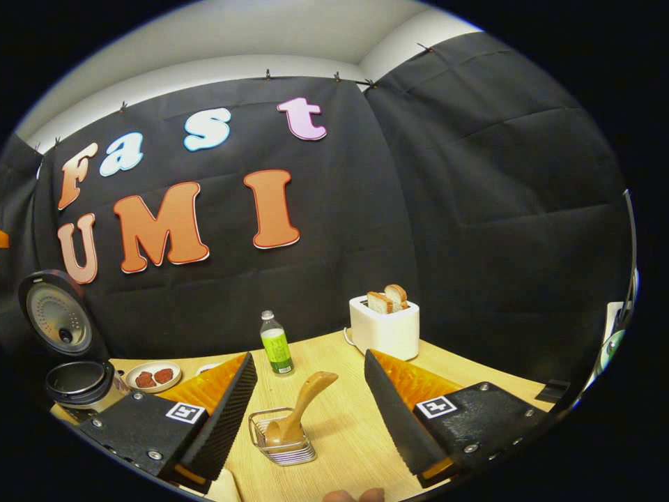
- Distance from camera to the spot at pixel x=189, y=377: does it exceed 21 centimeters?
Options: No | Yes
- Yes
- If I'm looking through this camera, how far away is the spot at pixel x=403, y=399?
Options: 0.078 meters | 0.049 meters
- 0.078 meters
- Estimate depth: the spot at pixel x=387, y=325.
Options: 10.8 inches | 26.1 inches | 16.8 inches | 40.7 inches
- 16.8 inches
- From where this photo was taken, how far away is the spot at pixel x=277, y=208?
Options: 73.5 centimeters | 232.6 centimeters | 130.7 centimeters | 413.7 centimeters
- 73.5 centimeters
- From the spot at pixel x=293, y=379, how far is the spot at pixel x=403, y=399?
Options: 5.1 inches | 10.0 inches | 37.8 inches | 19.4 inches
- 19.4 inches
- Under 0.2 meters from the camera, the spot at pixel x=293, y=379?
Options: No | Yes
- No
